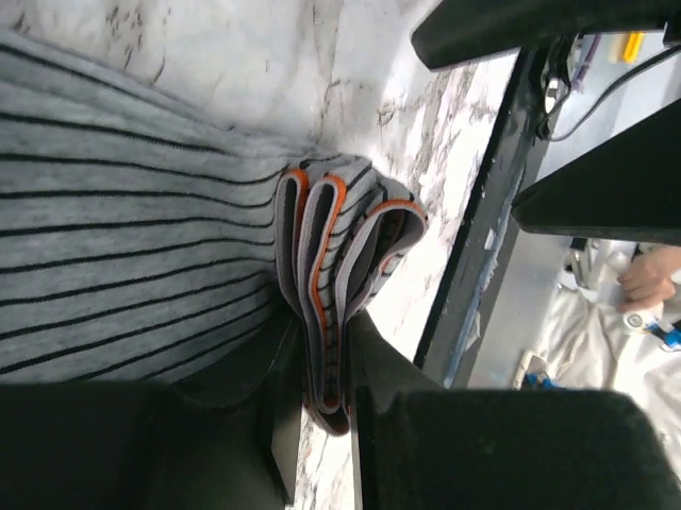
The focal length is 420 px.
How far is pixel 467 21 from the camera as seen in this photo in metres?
0.083

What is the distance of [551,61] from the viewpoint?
0.325 metres

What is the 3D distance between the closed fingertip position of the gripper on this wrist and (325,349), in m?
0.030

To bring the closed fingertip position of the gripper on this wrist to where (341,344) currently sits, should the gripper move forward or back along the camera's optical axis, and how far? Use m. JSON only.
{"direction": "back", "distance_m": 0.029}

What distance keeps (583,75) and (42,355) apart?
51.5 cm

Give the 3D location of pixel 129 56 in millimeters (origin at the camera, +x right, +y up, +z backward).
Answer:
(-45, 43, -87)

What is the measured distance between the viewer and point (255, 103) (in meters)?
0.117

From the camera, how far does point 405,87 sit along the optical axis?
177 mm

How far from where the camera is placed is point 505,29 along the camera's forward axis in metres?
0.078

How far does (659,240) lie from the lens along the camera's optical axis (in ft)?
0.384

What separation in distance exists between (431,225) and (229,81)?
154 mm

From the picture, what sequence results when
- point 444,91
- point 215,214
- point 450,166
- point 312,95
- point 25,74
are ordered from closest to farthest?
point 25,74
point 215,214
point 312,95
point 444,91
point 450,166

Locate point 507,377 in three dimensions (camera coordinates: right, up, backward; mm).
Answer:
(226, -163, -572)

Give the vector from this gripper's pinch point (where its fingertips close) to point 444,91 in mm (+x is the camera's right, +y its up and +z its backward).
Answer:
(57, 102, -57)

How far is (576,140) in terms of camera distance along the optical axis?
507 millimetres

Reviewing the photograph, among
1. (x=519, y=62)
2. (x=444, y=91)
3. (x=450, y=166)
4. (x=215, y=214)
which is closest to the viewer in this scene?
(x=215, y=214)

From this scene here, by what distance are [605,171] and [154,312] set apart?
137 millimetres

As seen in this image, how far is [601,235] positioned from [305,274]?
3.55 inches

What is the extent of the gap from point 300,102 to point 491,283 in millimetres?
284

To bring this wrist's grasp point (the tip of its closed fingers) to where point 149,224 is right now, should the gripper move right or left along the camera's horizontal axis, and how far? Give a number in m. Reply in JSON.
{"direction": "left", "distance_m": 0.037}

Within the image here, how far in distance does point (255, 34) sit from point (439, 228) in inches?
6.50

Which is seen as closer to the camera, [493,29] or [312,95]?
[493,29]

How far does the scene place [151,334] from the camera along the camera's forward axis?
0.101 meters

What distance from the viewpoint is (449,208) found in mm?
251

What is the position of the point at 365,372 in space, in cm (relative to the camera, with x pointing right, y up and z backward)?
(0.4, -2.2, -8.1)

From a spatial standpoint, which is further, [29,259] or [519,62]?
[519,62]
